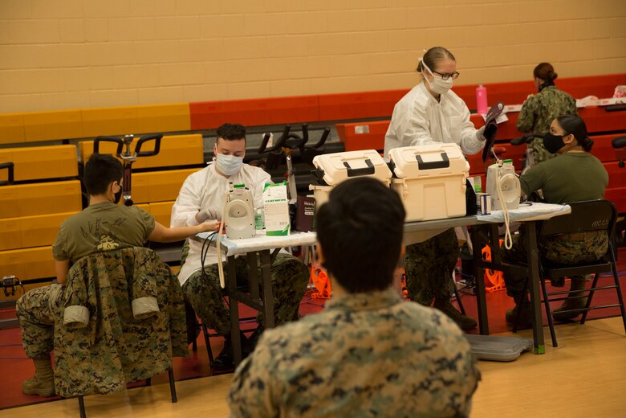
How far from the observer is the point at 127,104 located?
13.0 meters

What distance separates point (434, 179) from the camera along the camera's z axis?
7.48 m

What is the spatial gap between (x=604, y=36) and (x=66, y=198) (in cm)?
628

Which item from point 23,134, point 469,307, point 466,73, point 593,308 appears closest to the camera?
point 593,308

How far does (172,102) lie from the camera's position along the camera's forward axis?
13.2 meters

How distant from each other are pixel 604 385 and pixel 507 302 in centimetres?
331

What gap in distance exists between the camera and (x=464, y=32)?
14.6 meters

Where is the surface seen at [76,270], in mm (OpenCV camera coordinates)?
(-1045, 271, 6648)

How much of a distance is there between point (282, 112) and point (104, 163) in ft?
20.8

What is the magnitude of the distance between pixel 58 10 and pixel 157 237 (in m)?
5.66

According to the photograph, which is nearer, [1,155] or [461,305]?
[461,305]

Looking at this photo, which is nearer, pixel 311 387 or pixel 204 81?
pixel 311 387

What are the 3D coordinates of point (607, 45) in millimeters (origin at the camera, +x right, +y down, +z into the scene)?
(3024, -1674, 15419)

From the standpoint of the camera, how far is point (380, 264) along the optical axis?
2701 mm

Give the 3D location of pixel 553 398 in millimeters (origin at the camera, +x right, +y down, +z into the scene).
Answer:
(1067, 839, 6678)

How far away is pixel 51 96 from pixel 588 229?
5.88 m

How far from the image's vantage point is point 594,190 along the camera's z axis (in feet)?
27.8

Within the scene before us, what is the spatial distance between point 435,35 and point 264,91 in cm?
190

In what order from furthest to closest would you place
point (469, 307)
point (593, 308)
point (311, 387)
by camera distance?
point (469, 307) > point (593, 308) > point (311, 387)

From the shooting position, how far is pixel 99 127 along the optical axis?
1225 centimetres

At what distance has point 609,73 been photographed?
50.6 ft

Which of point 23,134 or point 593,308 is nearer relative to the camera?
point 593,308

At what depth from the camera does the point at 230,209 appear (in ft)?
23.7
